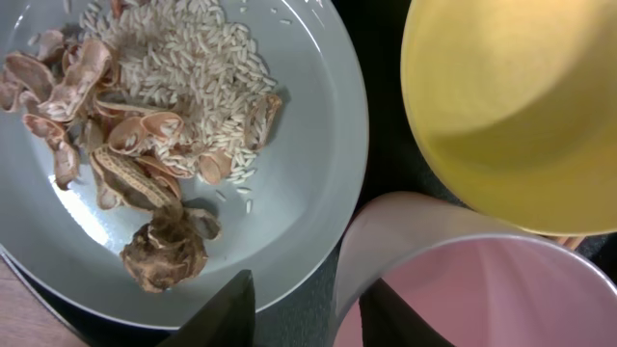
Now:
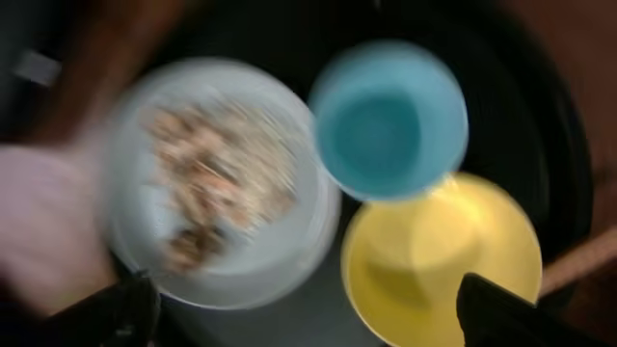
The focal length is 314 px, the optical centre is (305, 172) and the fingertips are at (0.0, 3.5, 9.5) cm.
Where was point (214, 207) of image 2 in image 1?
[168, 169]
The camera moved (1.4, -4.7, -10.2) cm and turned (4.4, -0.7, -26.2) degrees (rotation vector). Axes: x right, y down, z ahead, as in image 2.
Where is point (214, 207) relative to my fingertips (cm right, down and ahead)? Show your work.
Match in image 1: (168, 169)
Lens distortion: small
Without the rotation = (168, 169) rotated by (-4.4, 0.7, 26.2) degrees = (183, 133)
Shift in y = 133 - 207 = -74 px
Pixels from centre = 133 - 172 = -39 px
Depth = (focal length * move down - pixels from centre * move ahead) / shift = (314 * (-4.7) - (-39) * (-10.2)) / (-74) = (-1475.8 - 397.8) / (-74) = -1873.6 / (-74) = 25.3 cm
Right of the camera = (x - centre x) * depth / focal length = (214 - 305) * 25.3 / 314 = -7.3 cm
Down from the camera = (y - centre y) * depth / focal length = (207 - 172) * 25.3 / 314 = 2.8 cm
Offset = (right, down, depth) - fingertips = (-7.3, 2.8, 25.3) - (0.0, 3.5, 9.5) = (-7.3, -0.7, 15.8) cm
Between the fingers? no
